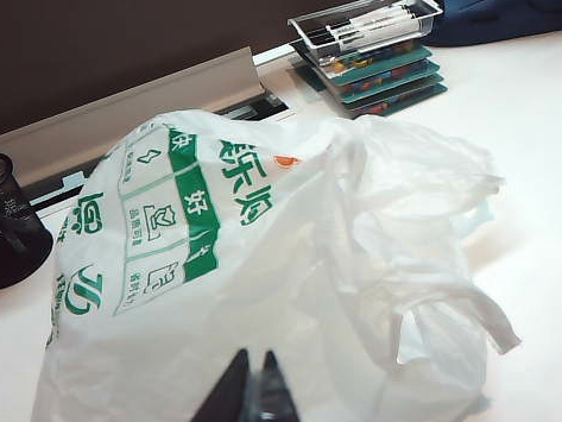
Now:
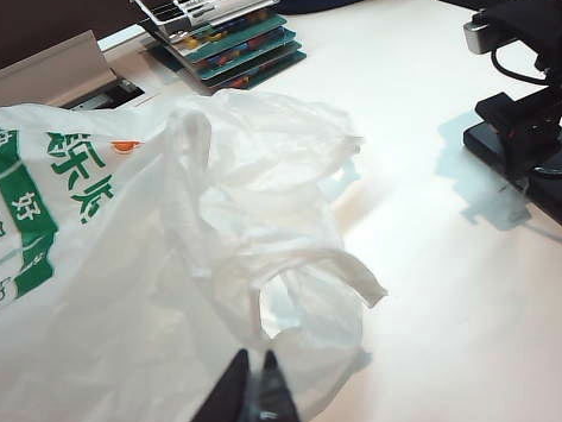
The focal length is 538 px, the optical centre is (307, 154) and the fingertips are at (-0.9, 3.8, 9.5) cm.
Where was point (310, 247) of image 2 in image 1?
[453, 284]
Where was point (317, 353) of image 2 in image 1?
[441, 388]
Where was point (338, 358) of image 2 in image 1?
[459, 397]
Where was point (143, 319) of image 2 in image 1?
[283, 320]
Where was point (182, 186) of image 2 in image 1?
[338, 206]
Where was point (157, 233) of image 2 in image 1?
[305, 244]
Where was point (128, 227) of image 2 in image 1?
[284, 235]
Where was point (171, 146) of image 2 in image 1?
[332, 168]
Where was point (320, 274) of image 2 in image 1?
[451, 310]
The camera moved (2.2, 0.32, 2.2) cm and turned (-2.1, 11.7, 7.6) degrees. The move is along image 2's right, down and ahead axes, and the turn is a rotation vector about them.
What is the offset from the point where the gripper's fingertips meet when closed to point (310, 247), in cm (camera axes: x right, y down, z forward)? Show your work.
Same point in image 1: (453, 284)
Lens distortion: small
Corrected for the turn = (453, 284) rotated by (2.1, -11.7, -7.6) degrees = (353, 247)
Disparity in x = 353 − 310 = 43 px
Pixels from centre = 353 − 307 = 46 px
Depth = (focal length × move right − pixels from centre × move ahead) ÷ disparity = (538 × 2.2 − 46 × 2.2) ÷ 43 = (1183.6 − 101.2) ÷ 43 = 1082.4 ÷ 43 = 25.2 cm
Right of the camera = (x − centre x) × depth ÷ focal length = (310 − 307) × 25.2 ÷ 538 = 0.1 cm
Down from the camera = (y − centre y) × depth ÷ focal length = (247 − 154) × 25.2 ÷ 538 = 4.4 cm
Offset = (right, down, depth) − fingertips = (0.1, 4.4, 25.2) − (-0.9, 3.8, 9.5) = (1.0, 0.6, 15.7) cm
Is that point where the fingertips would close? no
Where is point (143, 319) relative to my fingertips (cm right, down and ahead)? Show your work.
Same point in image 1: (283, 320)
Lens distortion: small
Corrected for the turn = (283, 320) rotated by (2.1, -11.7, -7.6) degrees = (193, 312)
Disparity in x = 193 − 143 = 50 px
Pixels from centre = 193 − 307 = -114 px
Depth = (focal length × move right − pixels from centre × move ahead) ÷ disparity = (538 × 2.2 − (-114) × 2.2) ÷ 50 = (1183.6 − (-250.8)) ÷ 50 = 1434.4 ÷ 50 = 28.7 cm
Right of the camera = (x − centre x) × depth ÷ focal length = (143 − 307) × 28.7 ÷ 538 = -8.7 cm
Down from the camera = (y − centre y) × depth ÷ focal length = (319 − 154) × 28.7 ÷ 538 = 8.8 cm
Offset = (right, down, depth) − fingertips = (-8.7, 8.8, 28.7) − (-0.9, 3.8, 9.5) = (-7.8, 5.0, 19.2) cm
Is that point where the fingertips would close? no
